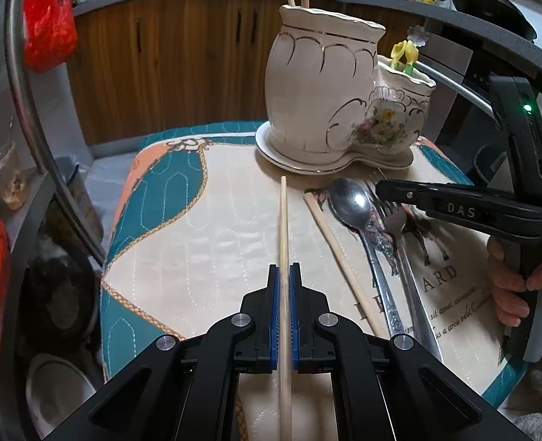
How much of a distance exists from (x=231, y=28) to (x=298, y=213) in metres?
0.921

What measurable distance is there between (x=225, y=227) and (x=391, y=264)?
13.3cm

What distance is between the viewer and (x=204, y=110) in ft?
3.246

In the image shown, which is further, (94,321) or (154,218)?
(94,321)

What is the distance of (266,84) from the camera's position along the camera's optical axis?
182mm

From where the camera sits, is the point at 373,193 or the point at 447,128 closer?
the point at 373,193

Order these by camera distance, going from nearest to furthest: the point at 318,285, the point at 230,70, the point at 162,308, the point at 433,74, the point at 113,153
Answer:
1. the point at 162,308
2. the point at 318,285
3. the point at 433,74
4. the point at 230,70
5. the point at 113,153

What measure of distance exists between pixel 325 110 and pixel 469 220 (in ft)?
0.411

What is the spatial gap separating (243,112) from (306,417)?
1.131 metres

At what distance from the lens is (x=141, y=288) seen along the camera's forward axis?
0.458 ft

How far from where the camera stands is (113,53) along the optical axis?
64.6 centimetres

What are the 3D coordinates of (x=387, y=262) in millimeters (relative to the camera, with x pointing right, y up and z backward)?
(91, -34, -173)

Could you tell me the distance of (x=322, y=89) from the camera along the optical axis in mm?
150

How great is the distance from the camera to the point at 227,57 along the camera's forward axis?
0.817 m

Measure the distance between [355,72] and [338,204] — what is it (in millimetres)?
108

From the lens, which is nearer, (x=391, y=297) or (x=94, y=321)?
(x=391, y=297)

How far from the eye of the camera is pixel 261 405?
10.4cm

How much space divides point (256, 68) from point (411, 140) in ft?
2.971

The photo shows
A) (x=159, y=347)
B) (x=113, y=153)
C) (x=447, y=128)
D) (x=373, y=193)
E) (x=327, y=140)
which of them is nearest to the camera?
(x=159, y=347)

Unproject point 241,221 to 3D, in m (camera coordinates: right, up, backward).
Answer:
(-0.023, 0.000, -0.188)

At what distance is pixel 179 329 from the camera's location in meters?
0.128

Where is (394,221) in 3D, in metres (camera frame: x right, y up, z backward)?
(0.112, -0.001, -0.202)

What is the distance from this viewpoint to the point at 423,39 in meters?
0.179
